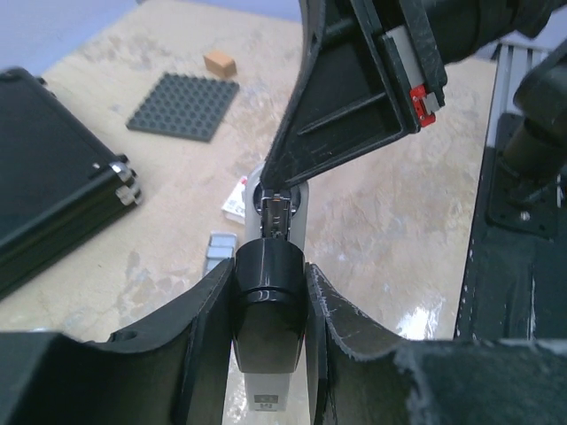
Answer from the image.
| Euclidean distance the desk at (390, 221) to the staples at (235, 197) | 179 mm |
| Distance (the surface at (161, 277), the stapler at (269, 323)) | 275 mm |
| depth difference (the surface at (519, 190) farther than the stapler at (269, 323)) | 275 mm |
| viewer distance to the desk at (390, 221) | 394 mm |
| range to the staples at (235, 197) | 396 mm |
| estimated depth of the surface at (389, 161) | 447 mm |
